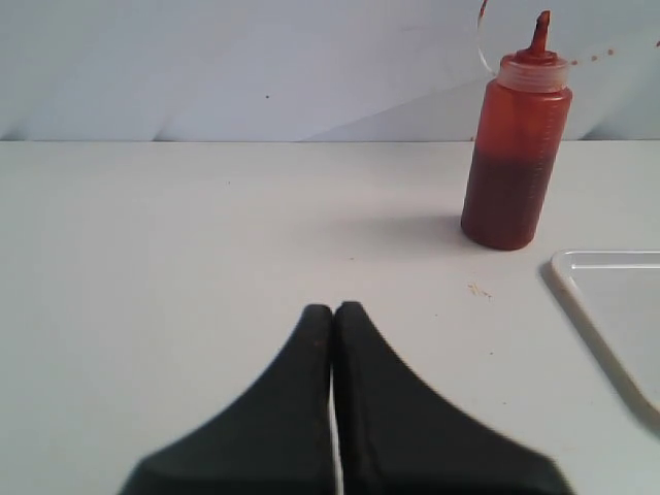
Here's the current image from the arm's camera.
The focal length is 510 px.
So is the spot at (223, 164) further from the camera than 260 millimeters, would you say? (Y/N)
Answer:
Y
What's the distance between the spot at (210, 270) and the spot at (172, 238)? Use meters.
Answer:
That's roughly 0.067 meters.
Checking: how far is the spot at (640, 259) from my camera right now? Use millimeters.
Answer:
Approximately 464 millimeters.
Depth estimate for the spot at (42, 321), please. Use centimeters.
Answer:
Estimated at 38.6 centimeters.
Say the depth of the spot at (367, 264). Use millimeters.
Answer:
Looks like 455 millimeters.
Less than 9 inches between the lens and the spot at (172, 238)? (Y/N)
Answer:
N
